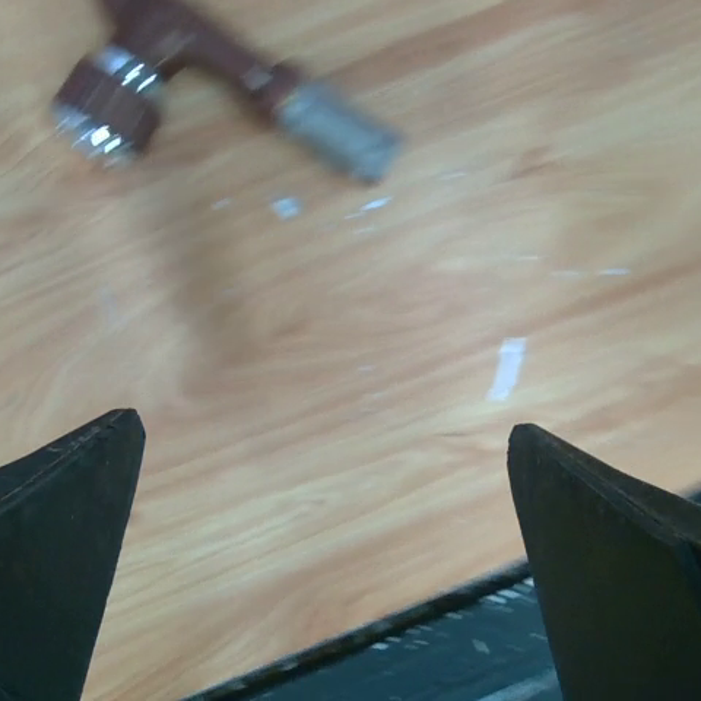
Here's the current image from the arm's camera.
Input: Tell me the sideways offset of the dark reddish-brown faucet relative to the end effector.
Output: Maybe 2.5 in to the left.
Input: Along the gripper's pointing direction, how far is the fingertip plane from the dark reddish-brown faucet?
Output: The dark reddish-brown faucet is 6.6 in ahead.
